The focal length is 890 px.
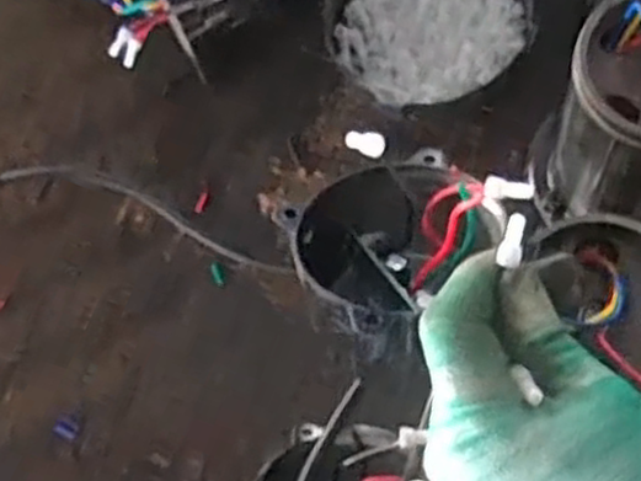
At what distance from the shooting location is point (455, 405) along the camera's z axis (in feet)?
1.044

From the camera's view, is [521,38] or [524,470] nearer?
[524,470]

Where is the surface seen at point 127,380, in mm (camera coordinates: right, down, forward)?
(-124, 92, 631)

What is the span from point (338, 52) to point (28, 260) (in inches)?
10.27

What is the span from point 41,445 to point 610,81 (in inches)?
16.49

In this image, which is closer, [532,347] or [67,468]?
[532,347]

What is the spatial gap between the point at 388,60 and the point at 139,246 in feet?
0.719

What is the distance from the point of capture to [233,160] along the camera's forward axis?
2.422 ft

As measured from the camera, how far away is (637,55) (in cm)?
44.6

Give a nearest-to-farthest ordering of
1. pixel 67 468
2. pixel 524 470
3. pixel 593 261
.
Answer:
1. pixel 524 470
2. pixel 593 261
3. pixel 67 468

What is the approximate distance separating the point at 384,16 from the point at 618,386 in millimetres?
396

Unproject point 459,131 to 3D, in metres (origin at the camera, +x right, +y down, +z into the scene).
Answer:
(0.107, -0.084, 0.672)

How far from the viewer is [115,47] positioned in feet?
2.169

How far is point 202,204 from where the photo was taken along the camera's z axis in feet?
2.128

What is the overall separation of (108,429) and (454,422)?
0.345m

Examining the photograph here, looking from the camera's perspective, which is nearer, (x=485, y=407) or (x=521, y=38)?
(x=485, y=407)

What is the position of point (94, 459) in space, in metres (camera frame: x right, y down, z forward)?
(-0.135, 0.134, 0.593)

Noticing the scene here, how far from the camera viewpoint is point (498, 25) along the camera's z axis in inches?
24.37

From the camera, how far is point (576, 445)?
12.07 inches

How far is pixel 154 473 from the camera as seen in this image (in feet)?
1.915

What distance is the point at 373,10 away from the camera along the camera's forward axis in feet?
2.120

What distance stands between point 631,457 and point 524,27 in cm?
38.4

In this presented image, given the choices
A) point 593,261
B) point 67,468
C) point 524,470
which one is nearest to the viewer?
point 524,470
